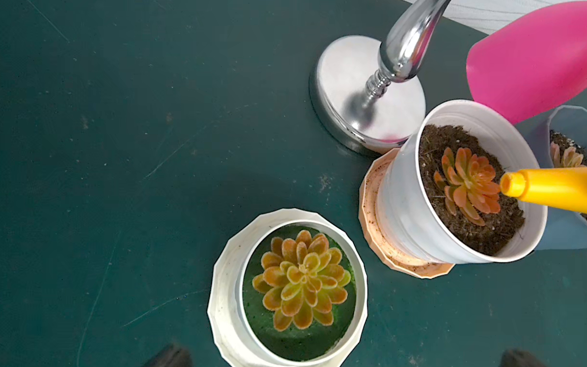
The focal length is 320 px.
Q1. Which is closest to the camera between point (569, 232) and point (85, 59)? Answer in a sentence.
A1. Of point (569, 232) and point (85, 59), the shallower in depth is point (569, 232).

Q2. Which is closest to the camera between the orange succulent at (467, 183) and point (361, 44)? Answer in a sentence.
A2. Of the orange succulent at (467, 183) and point (361, 44), the shallower in depth is the orange succulent at (467, 183).

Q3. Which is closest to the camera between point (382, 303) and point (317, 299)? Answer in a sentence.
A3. Of point (382, 303) and point (317, 299), the shallower in depth is point (317, 299).

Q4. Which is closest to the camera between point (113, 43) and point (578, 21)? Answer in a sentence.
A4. Of point (113, 43) and point (578, 21), the shallower in depth is point (578, 21).

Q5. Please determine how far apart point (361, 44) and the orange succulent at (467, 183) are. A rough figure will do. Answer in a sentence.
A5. From point (361, 44) to the orange succulent at (467, 183) it is 22 cm.

